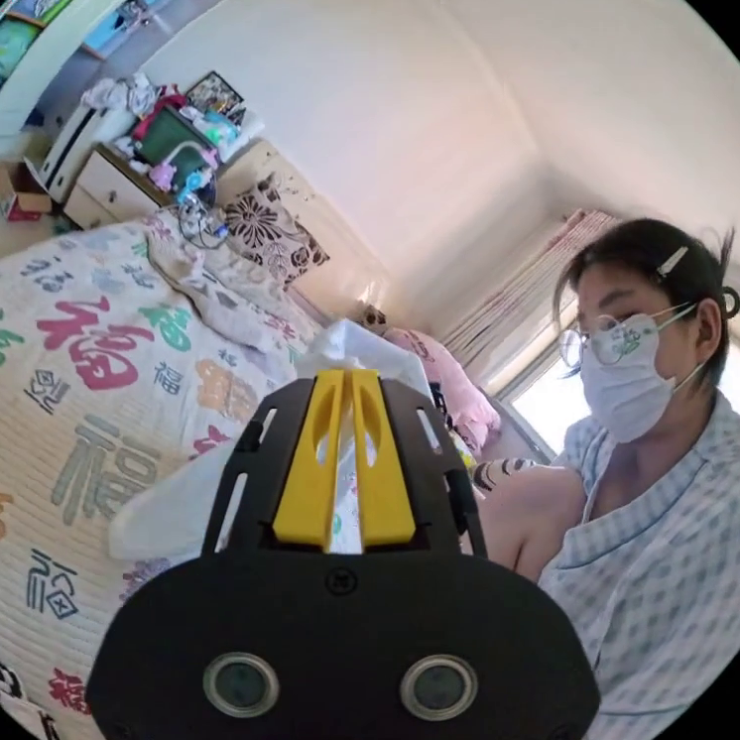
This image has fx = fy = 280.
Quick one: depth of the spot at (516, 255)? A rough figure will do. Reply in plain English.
The camera is separated from the spot at (516, 255) by 2.1 metres.

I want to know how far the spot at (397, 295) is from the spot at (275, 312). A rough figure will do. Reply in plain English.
The distance separating the spot at (397, 295) and the spot at (275, 312) is roughly 1.2 metres.

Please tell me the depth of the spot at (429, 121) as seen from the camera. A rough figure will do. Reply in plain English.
In camera coordinates, the spot at (429, 121) has a depth of 1.4 metres.

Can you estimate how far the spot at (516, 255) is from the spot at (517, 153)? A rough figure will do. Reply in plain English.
Going straight from the spot at (517, 153) to the spot at (516, 255) covers 0.9 metres.

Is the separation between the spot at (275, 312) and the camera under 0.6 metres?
Nope.

